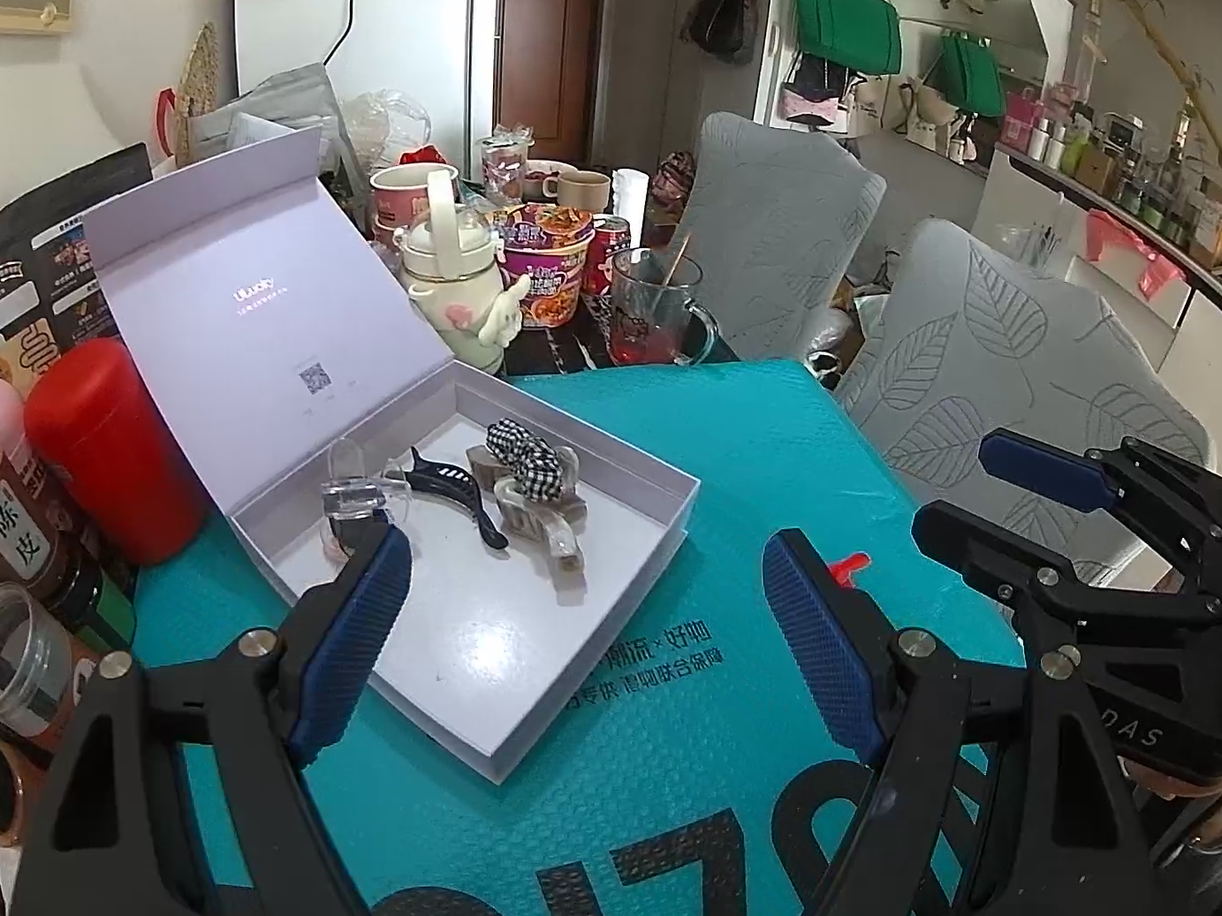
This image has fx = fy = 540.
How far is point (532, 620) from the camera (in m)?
0.314
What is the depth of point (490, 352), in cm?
47.9
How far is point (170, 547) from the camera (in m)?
0.302
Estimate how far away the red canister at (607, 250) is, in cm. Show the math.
Real size ≈ 10.1 cm
Edge pixels: (599, 295), (614, 215)
Apparent size = √((614 − 599)² + (295 − 215)²) = 81 px
Depth = focal length × real size / apparent size = 540 × 10.1 / 81 = 67.3 cm
